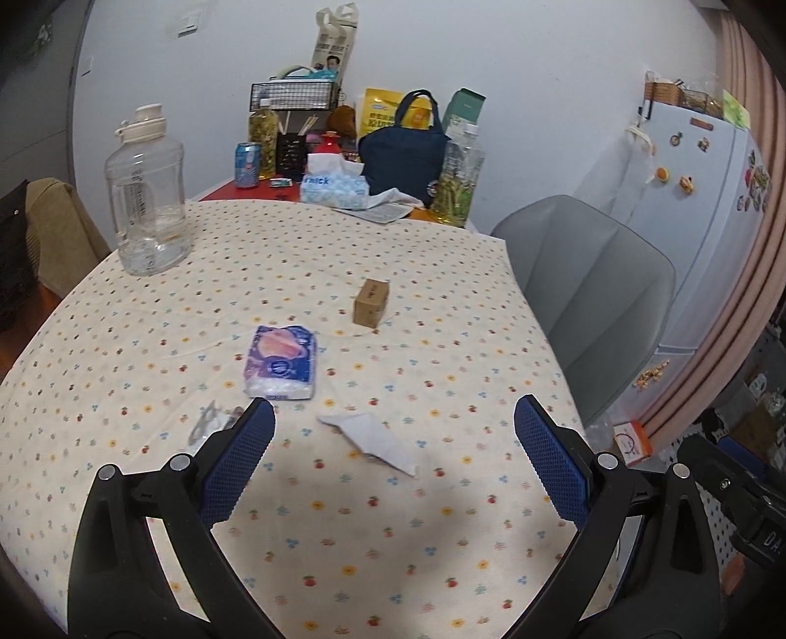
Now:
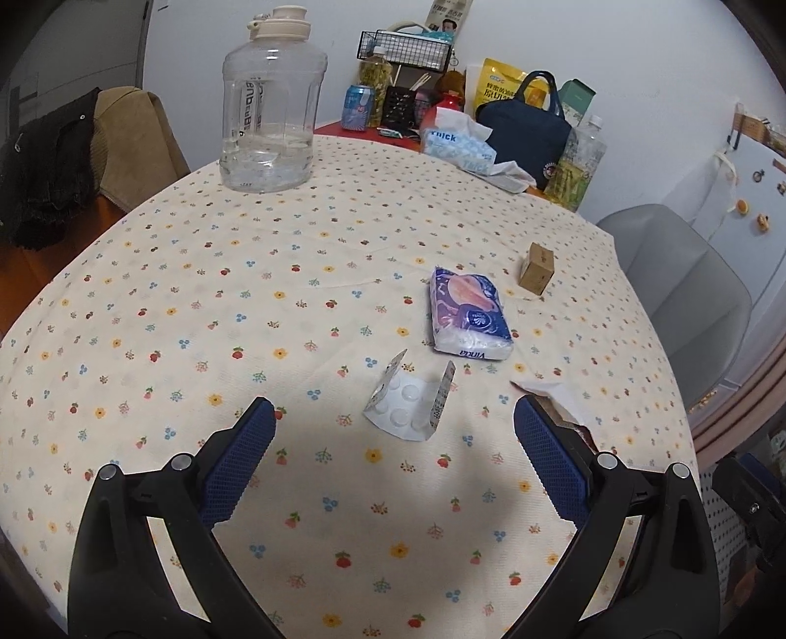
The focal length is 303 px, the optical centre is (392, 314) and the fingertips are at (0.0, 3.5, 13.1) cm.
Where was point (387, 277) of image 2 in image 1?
[227, 339]
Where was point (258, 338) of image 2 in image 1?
[135, 400]
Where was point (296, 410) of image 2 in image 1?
[154, 447]
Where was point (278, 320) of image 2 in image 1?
[148, 385]
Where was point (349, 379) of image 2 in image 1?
[186, 424]
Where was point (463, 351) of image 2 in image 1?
[268, 395]
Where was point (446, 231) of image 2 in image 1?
[292, 284]
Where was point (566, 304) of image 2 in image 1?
[407, 331]
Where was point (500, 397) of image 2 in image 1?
[303, 431]
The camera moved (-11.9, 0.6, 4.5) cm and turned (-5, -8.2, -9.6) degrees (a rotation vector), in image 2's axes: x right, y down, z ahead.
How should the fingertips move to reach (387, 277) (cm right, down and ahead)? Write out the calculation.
In image 1: (227, 339)
Lens distortion: too large to triangulate
Depth ≈ 24.0 cm
Right of the camera = (x - centre x) · depth / focal length = (387 - 392) · 24.0 / 303 = -0.4 cm
Down from the camera = (y - centre y) · depth / focal length = (277 - 314) · 24.0 / 303 = -2.9 cm
From the fingertips = (right, down, depth) - fingertips = (-0.4, -2.9, 24.0) - (0.0, 3.5, 13.1) = (-0.4, -6.4, 10.9) cm
Would closing now pinch that exact spot? no
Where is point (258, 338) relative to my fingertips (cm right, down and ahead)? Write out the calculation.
In image 1: (135, 400)
Lens distortion: too large to triangulate
Depth ≈ 17.2 cm
Right of the camera ≈ -8.2 cm
Down from the camera ≈ 1.5 cm
From the fingertips = (right, down, depth) - fingertips = (-8.2, 1.5, 17.2) - (0.0, 3.5, 13.1) = (-8.2, -2.0, 4.1) cm
Would closing now pinch that exact spot? no
